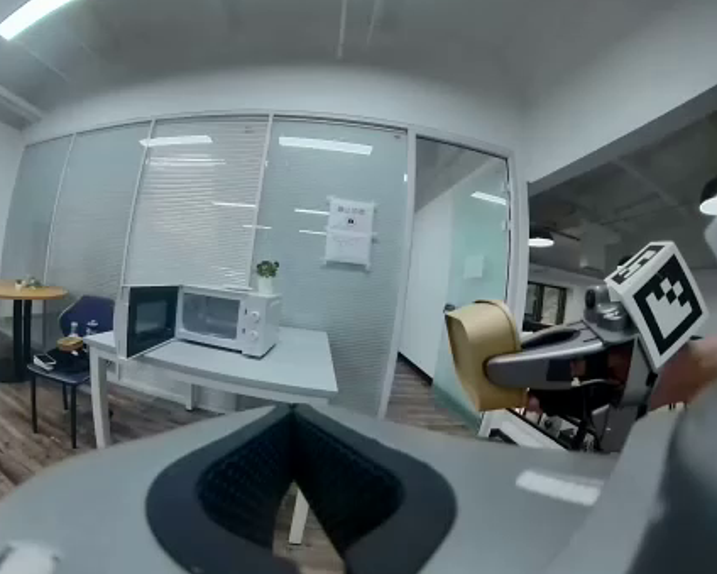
Check whether the distance from the camera to the point at (115, 224) is below 9ft.
1: Yes
2: No
Answer:
1
What's the straight distance from the point at (115, 224) over to the point at (115, 327)?
1: 11.5ft
2: 5.5ft
Answer:
2
how far is the point at (244, 347) from the point at (283, 187) in real life
1: 8.8ft
2: 4.3ft
Answer:
2
What's the z-distance of the point at (115, 327) from the camera?
1: 4.2ft
2: 2.8ft
3: 6.4ft
4: 1.8ft
Answer:
4
Where along the depth axis is the point at (227, 264), counting from the camera?
1: 5.5ft
2: 3.0ft
Answer:
1
depth check: the point at (283, 187) beyond the point at (244, 347)?
1: Yes
2: No
Answer:
1
Say the depth of the point at (361, 122).
1: 12.0ft
2: 8.6ft
3: 6.1ft
Answer:
3
Estimate the camera's range to the point at (281, 143).
1: 20.3ft
2: 10.8ft
3: 38.2ft
4: 5.8ft
Answer:
4
